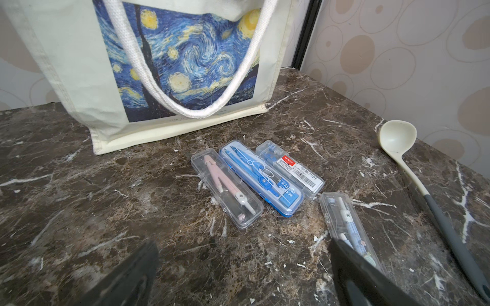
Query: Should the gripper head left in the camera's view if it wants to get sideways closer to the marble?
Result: Yes.
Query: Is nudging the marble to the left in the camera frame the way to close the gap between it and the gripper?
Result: No.
